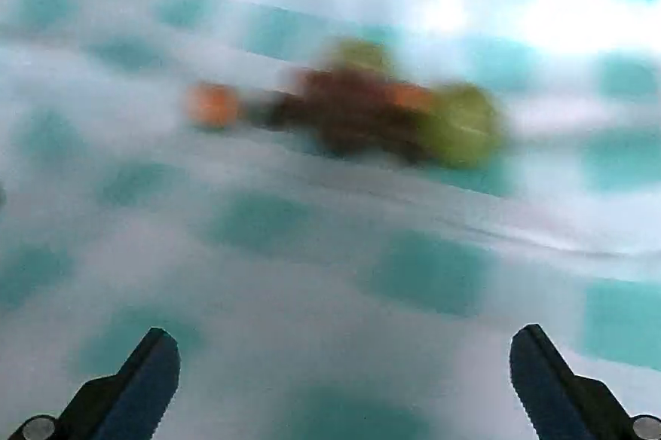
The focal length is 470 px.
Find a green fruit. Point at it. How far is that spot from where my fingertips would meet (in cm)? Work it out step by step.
Where the fingertips would meet: at (349, 341), depth ≈ 12.9 cm
Green fruit: at (463, 117), depth ≈ 28.8 cm
Ahead = object depth − fingertip depth = 28.8 − 12.9 = 15.9 cm
Right of the fingertips ≈ 7.5 cm
Down from the fingertips ≈ -9.8 cm
Straight-line distance = √(ahead² + right² + down²) = √(15.9² + 7.5² + (-9.8)²) = 20.1 cm
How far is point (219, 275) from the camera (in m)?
0.24
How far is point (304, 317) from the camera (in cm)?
22.1
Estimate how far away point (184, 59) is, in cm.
40.2
